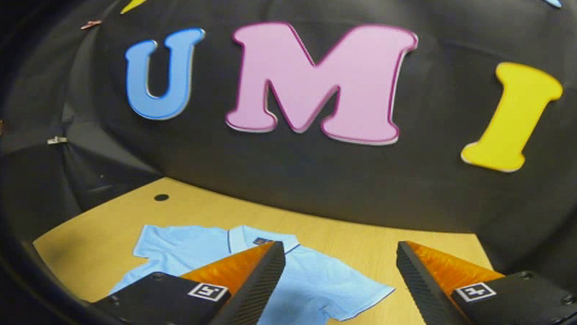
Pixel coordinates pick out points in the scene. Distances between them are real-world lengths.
Compute the norm of the vector from the point at 314,249 to the point at 241,85. Answer in a sentence.
It comes to 498 millimeters.
In three-dimensional space, how far apart are the point at 454,83 and the point at 462,133? Answer in a sentence.
My estimate is 135 millimeters.
Is the point at 496,83 nearer to the camera than the point at 314,249, or the other way round? Answer in a sentence.
It's the point at 496,83.
Estimate the distance from the camera to the point at 241,85. Tell me briefly.
512 millimeters.
